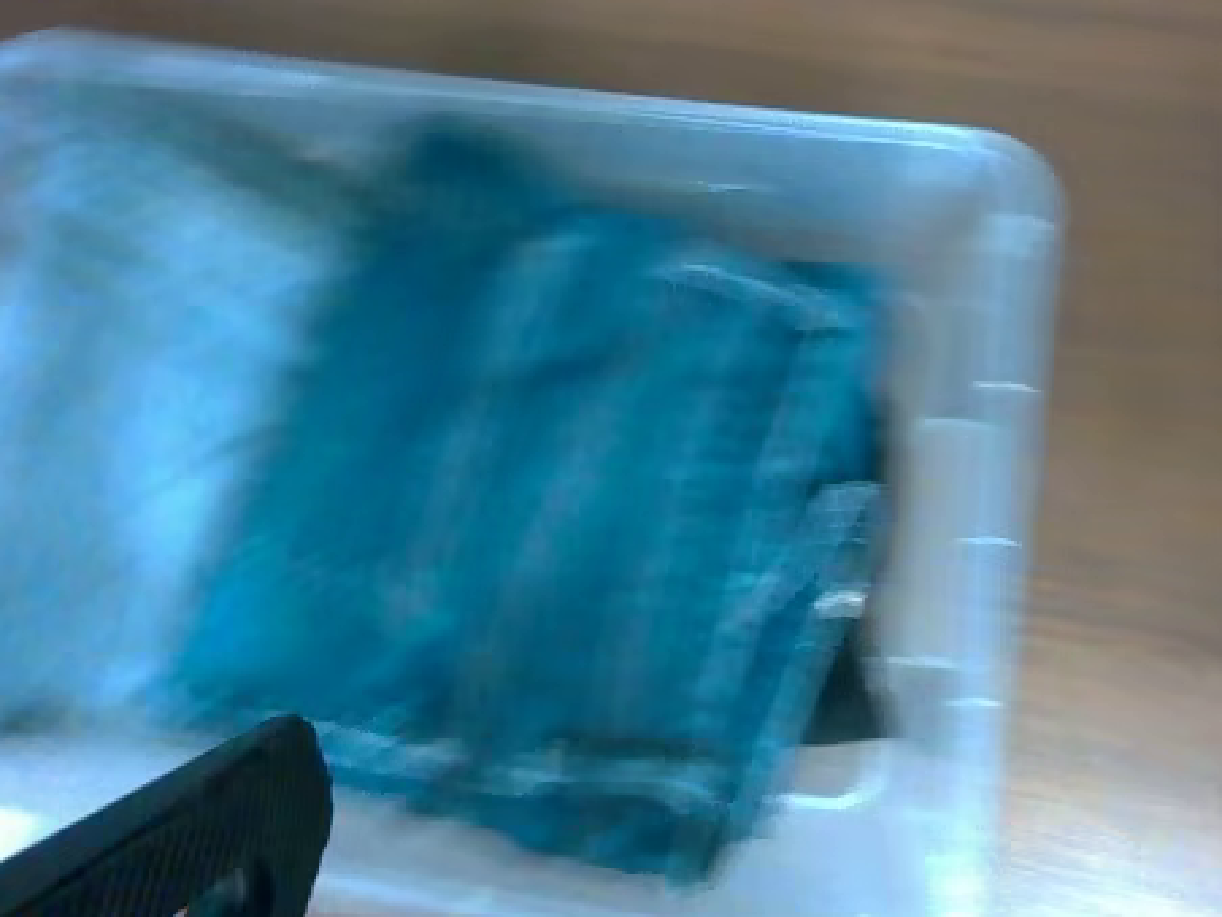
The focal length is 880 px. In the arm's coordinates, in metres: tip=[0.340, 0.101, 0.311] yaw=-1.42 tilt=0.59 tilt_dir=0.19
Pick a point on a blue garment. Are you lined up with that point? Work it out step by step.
Blue garment: at (539, 582)
Where the gripper would land: (763, 639)
Offset right in the image ≈ -0.078 m
Offset up in the image ≈ 0.020 m
Image right, in the arm's axes = (cos(yaw), sin(yaw)) = (cos(-1.42), sin(-1.42)) = (0.150, -0.989)
Image up, in the arm's axes = (-sin(yaw), cos(yaw)) = (0.989, 0.150)
Move = offset right × image right + offset up × image up = -0.078 × (0.150, -0.989) + 0.020 × (0.989, 0.150) = (0.008, 0.080) m
New position = tip + move = (0.340, 0.101) + (0.008, 0.080) = (0.348, 0.181) m
Length of the move = √(0.008² + 0.080²) = 0.080 m
Lined up (within 0.02 m)? 0.080 ≥ 0.02, so no
